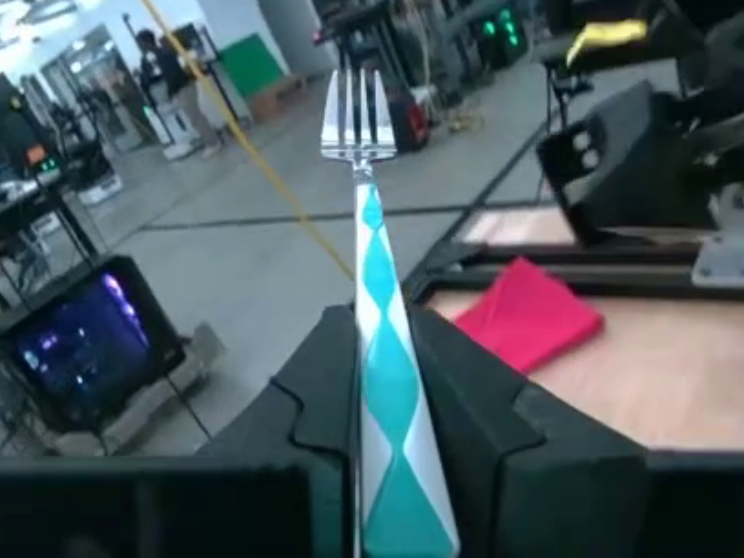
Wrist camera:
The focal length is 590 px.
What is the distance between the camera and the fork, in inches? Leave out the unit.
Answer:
2.8
